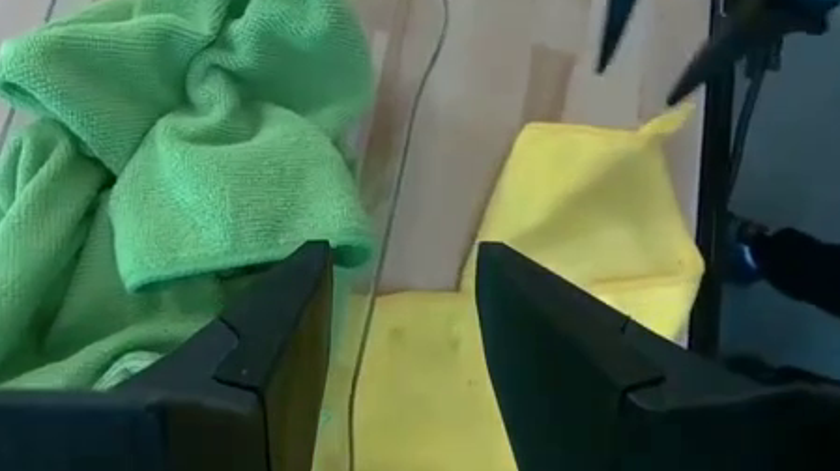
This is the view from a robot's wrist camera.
Operator: With col = int(2 * x / width), which index would the bright yellow microfiber cloth at column 582, row 210 get, column 0 or column 1?
Robot: column 1
Operator: Which direction, left or right, would you tug the green cloth at column 171, row 178 to get it farther from the middle of the image?
Robot: left
Operator: With columns numbered from the left edge, is the column shift that would bring the green cloth at column 171, row 178 to the centre negative or positive?
Robot: positive
